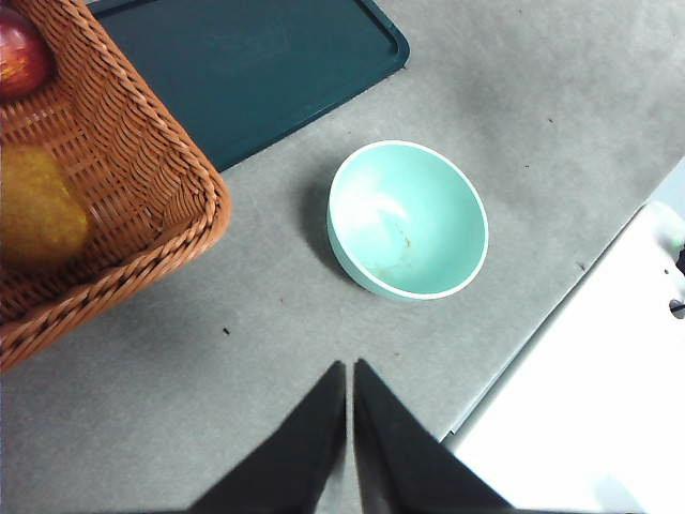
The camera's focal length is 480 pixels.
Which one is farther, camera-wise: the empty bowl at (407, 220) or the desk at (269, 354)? The empty bowl
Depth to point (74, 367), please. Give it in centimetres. 28.5 centimetres
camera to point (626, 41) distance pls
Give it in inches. 23.9 inches
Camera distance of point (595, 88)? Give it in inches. 21.7 inches
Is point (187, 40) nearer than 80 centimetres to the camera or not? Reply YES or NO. YES
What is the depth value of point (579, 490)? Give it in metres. 0.364 metres
